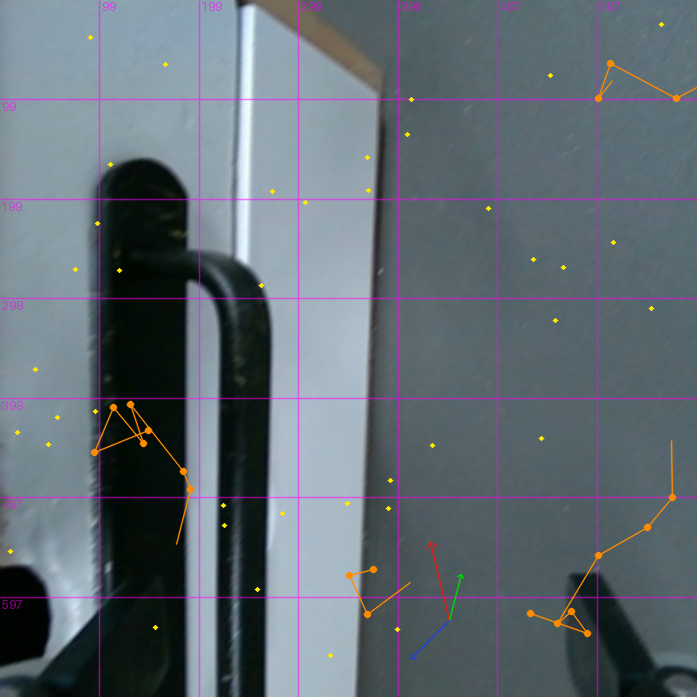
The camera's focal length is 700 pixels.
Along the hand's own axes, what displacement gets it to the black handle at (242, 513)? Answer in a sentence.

Shift 2.9 centimeters left, 2.6 centimeters up and 0.0 centimeters back.

